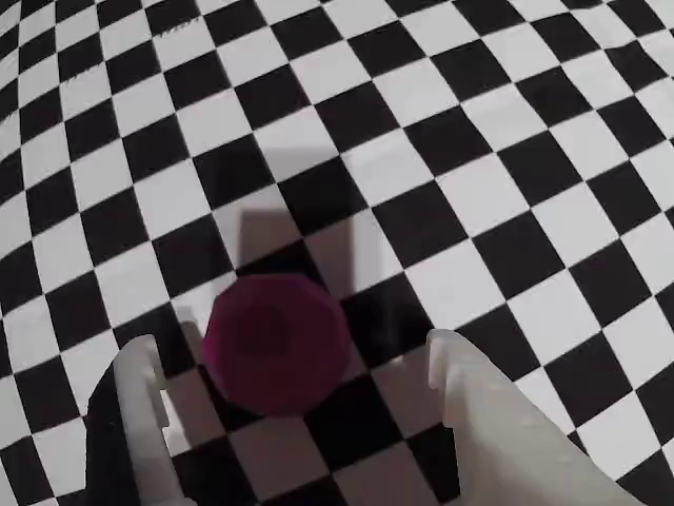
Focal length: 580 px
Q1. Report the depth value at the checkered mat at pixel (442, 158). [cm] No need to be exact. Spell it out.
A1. seventeen centimetres

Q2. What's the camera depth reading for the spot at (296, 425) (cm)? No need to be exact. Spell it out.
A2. fourteen centimetres

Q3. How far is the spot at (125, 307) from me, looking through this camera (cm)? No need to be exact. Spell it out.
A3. fifteen centimetres

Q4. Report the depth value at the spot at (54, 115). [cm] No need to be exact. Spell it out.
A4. eighteen centimetres

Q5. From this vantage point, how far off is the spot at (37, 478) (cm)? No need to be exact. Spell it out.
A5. thirteen centimetres

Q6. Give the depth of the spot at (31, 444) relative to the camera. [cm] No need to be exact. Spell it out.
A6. thirteen centimetres

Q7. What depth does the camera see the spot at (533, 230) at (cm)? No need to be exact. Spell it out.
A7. sixteen centimetres

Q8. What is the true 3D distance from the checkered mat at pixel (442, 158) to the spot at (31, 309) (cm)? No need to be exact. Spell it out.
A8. fourteen centimetres

